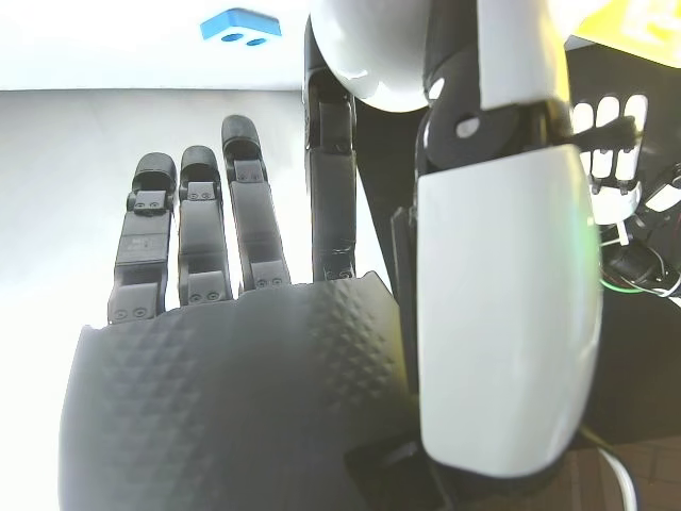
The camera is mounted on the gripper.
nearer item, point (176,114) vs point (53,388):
Point (53,388)
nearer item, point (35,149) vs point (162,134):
Point (35,149)
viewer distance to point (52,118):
0.287 metres
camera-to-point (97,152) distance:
0.311 metres
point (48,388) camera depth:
0.273 metres
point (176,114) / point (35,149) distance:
0.142 metres
